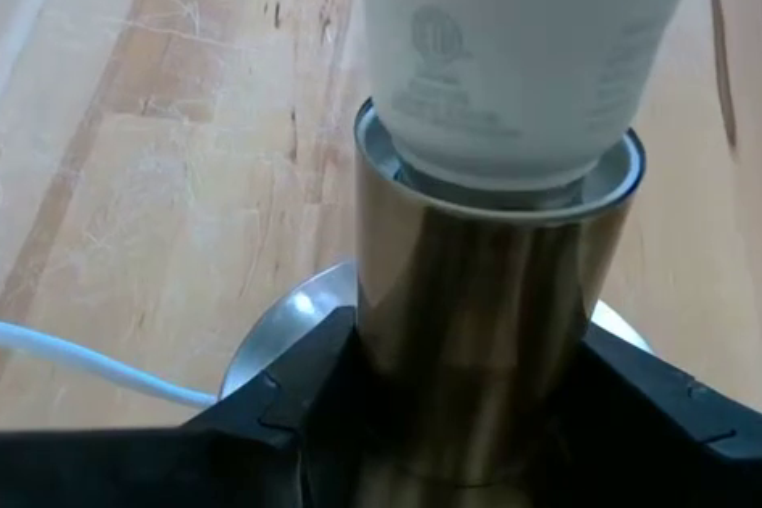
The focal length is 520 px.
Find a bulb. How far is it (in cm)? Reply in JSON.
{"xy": [514, 31], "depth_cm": 4.9}
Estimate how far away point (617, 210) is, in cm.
6.4
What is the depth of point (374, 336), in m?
0.082
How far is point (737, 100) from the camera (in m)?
0.232
